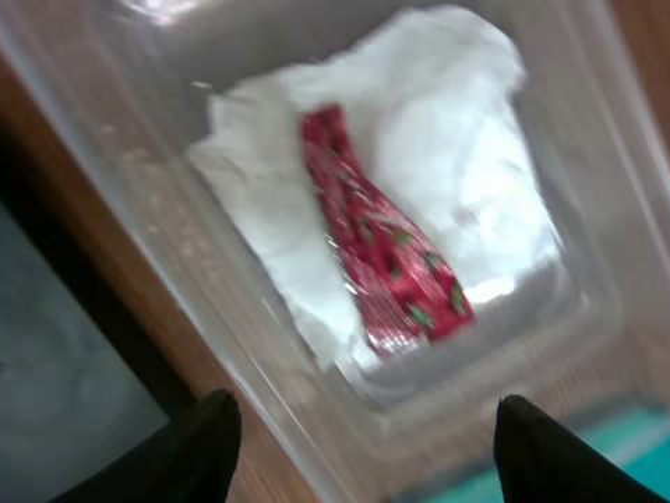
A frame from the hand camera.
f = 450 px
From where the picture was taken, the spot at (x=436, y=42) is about 23.6 cm away.
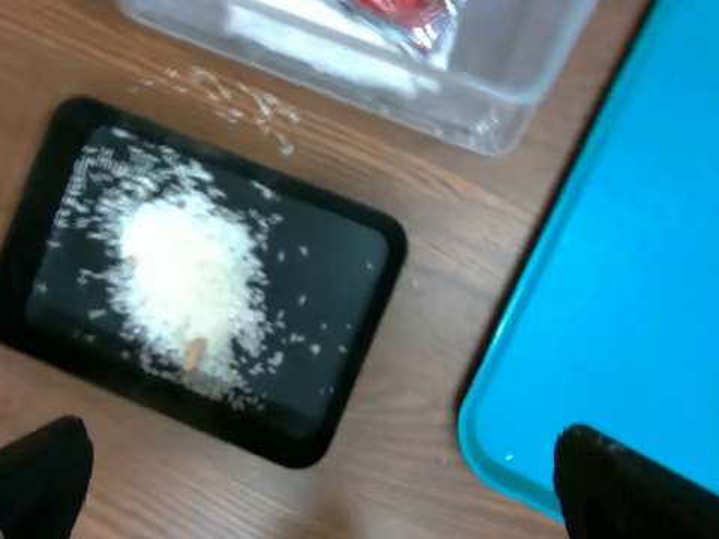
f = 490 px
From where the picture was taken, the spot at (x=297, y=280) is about 36.7 cm away.
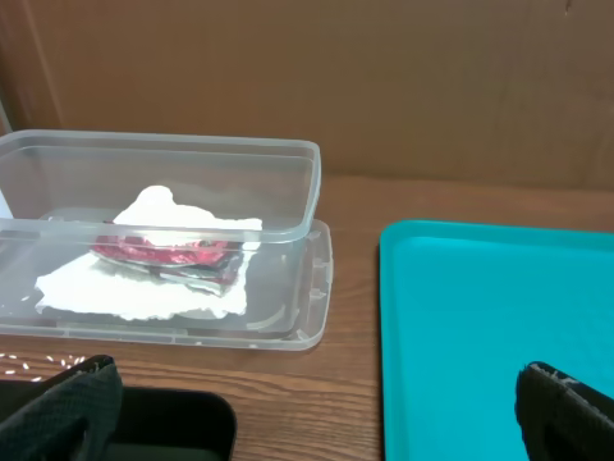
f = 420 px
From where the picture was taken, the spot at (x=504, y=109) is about 54.3 cm away.
